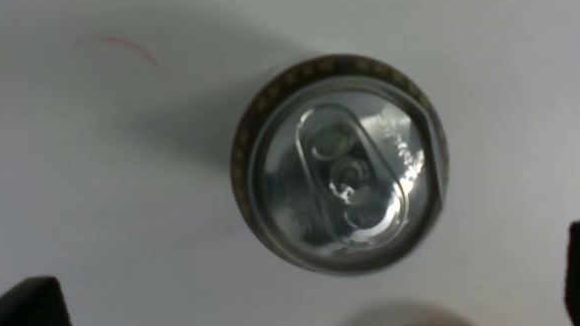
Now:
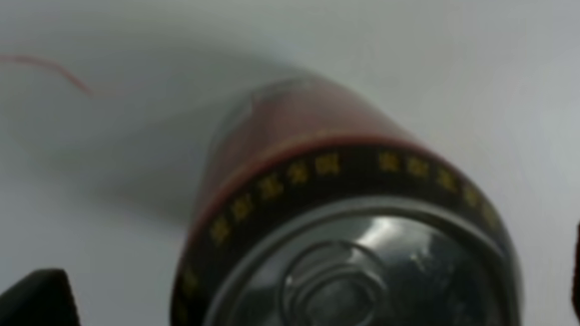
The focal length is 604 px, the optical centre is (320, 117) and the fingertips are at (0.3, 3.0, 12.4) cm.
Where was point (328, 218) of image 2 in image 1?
[326, 91]
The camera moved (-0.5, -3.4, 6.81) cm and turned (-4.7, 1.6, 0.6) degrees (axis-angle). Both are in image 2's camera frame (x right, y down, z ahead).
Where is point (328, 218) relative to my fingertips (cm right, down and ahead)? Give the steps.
Same point in image 1: (326, 91)
Lens distortion: small
Corrected for the turn = (326, 91) rotated by (4.7, -1.6, -0.6) degrees = (309, 41)
Shift in y = 41 - 218 = -177 px
Pixels from centre = 41 - 117 = -76 px
Depth = (focal length · move down - pixels from centre · move ahead) / shift = (604 · (-3.4) - (-76) · 6.81) / (-177) = (-2053.6 - (-517.56)) / (-177) = -1536.04 / (-177) = 8.7 cm
Right of the camera = (x - centre x) · depth / focal length = (328 - 320) · 8.7 / 604 = 0.1 cm
Down from the camera = (y - centre y) · depth / focal length = (218 - 117) · 8.7 / 604 = 1.5 cm
Offset = (right, down, depth) - fingertips = (0.1, 1.5, 8.7) - (0.3, 3.0, 12.4) = (-0.2, -1.5, -3.7) cm
If I closed now, would that point be between the fingertips? no
